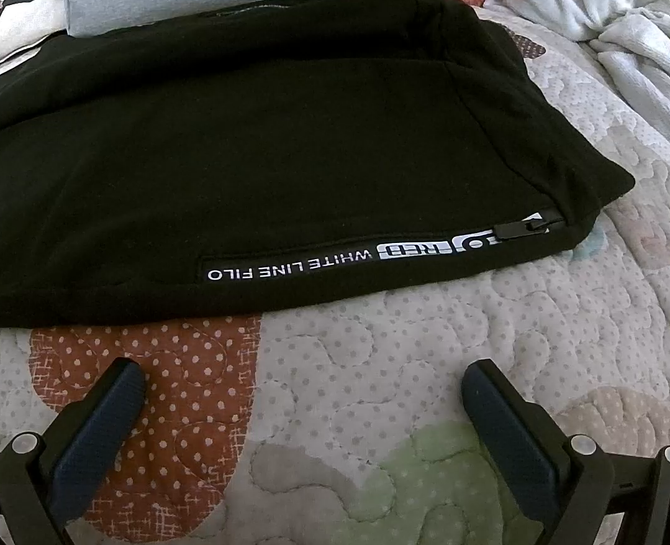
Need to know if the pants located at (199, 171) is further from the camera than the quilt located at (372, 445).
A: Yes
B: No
A: Yes

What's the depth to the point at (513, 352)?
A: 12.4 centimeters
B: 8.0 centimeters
A: 12.4 centimeters

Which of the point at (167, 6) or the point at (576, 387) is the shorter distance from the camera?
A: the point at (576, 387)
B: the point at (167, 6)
A: the point at (576, 387)

